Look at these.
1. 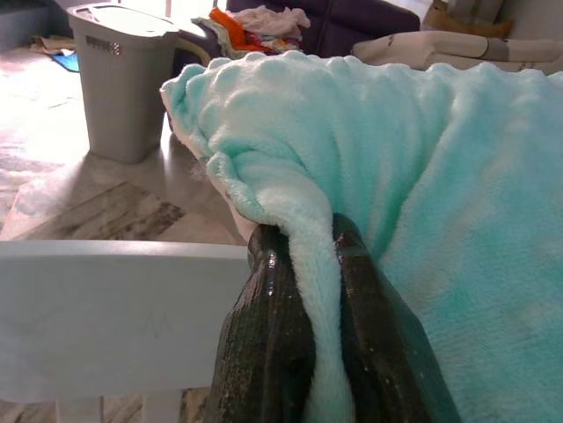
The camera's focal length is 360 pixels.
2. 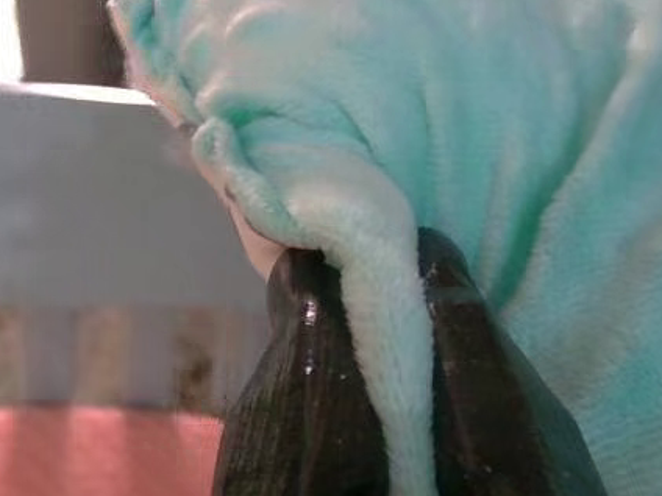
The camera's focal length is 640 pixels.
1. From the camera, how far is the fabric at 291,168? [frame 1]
about 10.0 centimeters
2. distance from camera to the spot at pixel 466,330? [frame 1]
about 8.2 centimeters
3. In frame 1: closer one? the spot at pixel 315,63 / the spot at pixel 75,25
the spot at pixel 315,63
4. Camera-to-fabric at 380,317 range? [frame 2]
about 6.7 centimeters
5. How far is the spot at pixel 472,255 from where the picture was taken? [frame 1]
about 9.2 centimeters
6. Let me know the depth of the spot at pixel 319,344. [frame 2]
about 6.5 centimeters
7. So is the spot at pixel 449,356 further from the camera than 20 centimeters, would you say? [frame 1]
no
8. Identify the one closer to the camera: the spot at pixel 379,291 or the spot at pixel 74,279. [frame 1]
the spot at pixel 379,291
